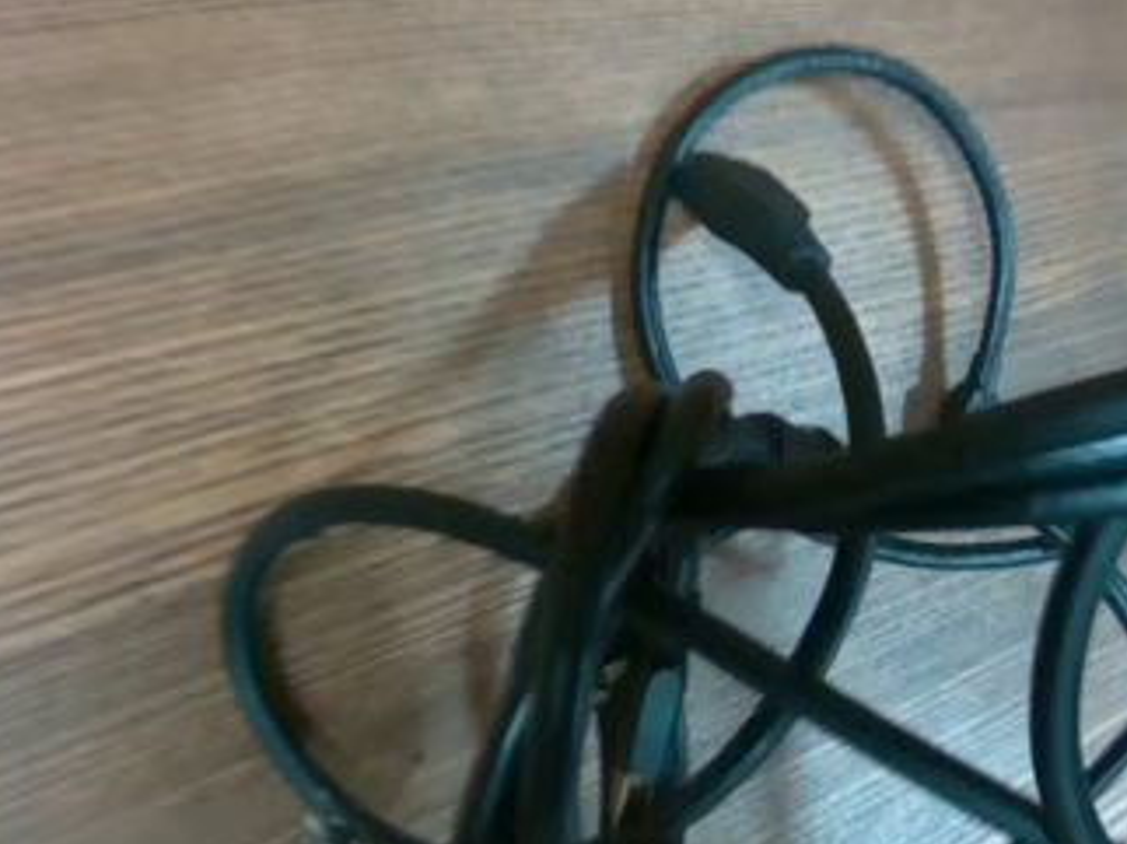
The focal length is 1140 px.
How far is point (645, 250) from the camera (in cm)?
22.9
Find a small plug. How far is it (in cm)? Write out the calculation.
Position in the image: (733, 190)
Edges: (693, 154), (816, 277)
Size in pixels = sqrt((816 - 693)^2 + (277 - 154)^2) = 174 px
Physical size ≈ 3.6 cm
Distance from the camera = focal length * physical size / size in pixels = 1140 * 3.6 / 174 = 23.6 cm
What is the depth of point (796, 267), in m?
0.237
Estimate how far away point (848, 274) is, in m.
0.261
